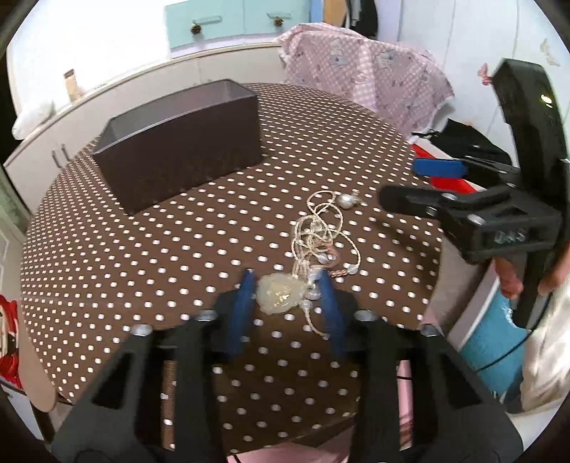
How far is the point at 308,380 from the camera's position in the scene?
88mm

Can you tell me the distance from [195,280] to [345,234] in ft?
0.339

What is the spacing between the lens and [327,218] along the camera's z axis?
0.159 metres

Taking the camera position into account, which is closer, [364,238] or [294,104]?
[364,238]

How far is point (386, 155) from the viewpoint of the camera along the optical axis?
0.219m

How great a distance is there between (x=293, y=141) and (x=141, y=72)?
86.3cm

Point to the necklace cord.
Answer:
[321,227]

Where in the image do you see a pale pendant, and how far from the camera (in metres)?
(277, 294), 0.118 metres

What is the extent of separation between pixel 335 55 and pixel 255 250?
0.895m

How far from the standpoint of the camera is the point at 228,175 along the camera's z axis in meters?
0.190

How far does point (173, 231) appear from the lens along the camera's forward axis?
0.486 ft

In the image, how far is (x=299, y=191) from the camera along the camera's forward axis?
0.177 metres

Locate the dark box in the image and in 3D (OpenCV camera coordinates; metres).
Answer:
(178, 142), at (-0.081, -0.059, 0.145)

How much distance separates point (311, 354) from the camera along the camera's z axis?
3.85 inches

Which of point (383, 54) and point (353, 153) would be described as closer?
point (353, 153)

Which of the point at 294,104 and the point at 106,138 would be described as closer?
the point at 106,138

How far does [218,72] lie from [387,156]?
2.972ft

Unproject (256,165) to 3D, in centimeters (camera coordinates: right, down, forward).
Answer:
(-2.8, -5.1, 20.0)

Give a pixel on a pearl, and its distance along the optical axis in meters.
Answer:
(345, 201), 0.160 meters

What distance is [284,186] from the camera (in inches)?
7.08

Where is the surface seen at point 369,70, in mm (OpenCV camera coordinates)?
(292, -530, 606)
